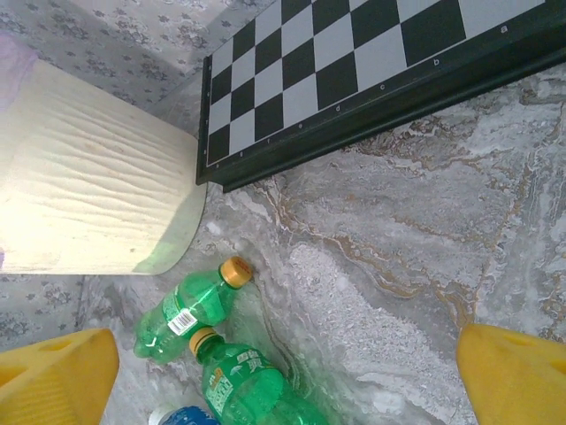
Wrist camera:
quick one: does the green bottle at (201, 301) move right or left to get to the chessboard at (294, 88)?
right

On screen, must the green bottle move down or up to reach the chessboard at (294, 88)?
up

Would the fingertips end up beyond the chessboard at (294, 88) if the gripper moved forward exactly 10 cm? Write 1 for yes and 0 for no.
0

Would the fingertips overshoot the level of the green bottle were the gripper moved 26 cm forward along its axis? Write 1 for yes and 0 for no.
1

